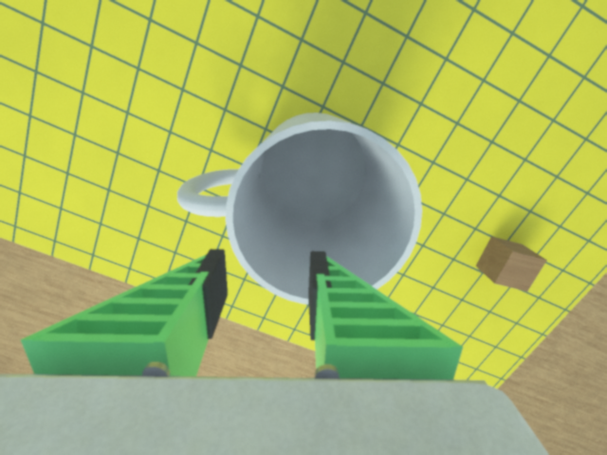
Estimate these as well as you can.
What's the depth of the cube seen at column 510, row 263 in this frame? Report lengths in metres. Roughly is fine. Just the number.
0.24
From this vantage point, how far off is pixel column 597, row 8? Report lengths in metres. Roughly is fine. Just the number.
0.20
Estimate the distance between the camera and the mug seen at column 315, row 204. Report lengths in metres. Roughly is fine. Just the number.
0.25
I want the one farther from the camera, pixel column 435, row 251 or pixel column 366, row 107.
pixel column 435, row 251
Which is more close to camera, pixel column 253, row 294 or pixel column 123, row 9?
pixel column 123, row 9
Report the depth value at pixel column 5, row 150. Report lengths in metres. Roughly is fine. Just the number.
0.24
Let me know the depth of pixel column 78, row 191. Report lengths in metres. Roughly is fine. Just the number.
0.25
